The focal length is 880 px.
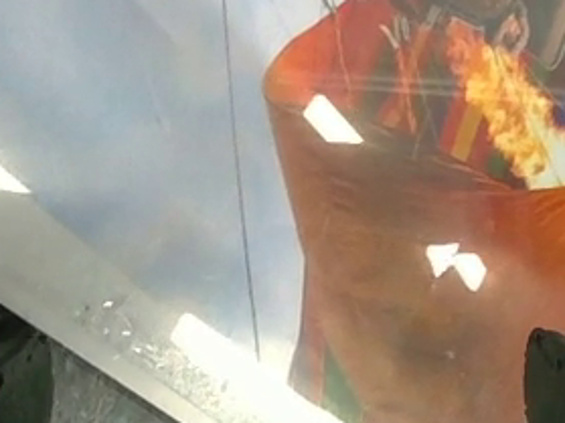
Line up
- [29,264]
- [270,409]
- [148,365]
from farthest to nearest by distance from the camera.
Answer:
[270,409] → [148,365] → [29,264]

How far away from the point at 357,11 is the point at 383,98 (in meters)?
0.021

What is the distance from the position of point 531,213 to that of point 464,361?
46 millimetres

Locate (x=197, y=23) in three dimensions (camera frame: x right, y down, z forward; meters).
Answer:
(-0.015, -0.033, 0.157)

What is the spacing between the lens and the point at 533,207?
247 millimetres

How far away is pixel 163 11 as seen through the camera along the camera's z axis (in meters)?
0.152

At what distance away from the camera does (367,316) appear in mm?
205

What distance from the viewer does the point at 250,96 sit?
0.553 ft

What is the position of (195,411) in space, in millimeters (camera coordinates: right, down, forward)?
(-17, 40, 175)

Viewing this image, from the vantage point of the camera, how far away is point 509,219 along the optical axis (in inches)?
9.41

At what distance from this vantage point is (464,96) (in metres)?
0.216

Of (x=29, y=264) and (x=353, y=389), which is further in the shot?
(x=353, y=389)

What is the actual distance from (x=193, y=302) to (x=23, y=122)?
49 mm

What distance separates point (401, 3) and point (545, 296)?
11.0 centimetres

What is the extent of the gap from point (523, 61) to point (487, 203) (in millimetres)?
38

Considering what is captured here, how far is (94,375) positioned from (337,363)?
62 mm

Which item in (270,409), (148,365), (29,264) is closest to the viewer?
(29,264)

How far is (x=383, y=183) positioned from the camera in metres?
0.201

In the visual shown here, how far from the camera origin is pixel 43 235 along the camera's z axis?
144 millimetres

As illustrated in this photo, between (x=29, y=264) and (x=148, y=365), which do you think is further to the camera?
(x=148, y=365)

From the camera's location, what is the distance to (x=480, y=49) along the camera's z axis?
8.54 inches

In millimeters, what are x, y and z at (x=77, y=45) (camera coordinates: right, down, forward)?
(-33, -27, 142)
